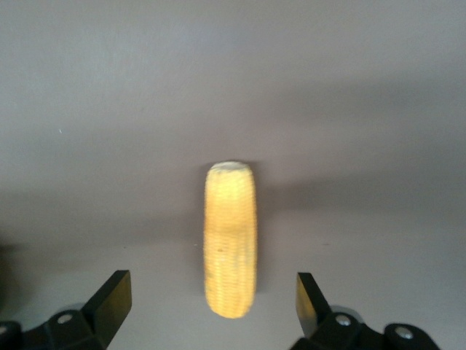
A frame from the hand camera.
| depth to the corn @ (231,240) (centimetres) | 24.4 |
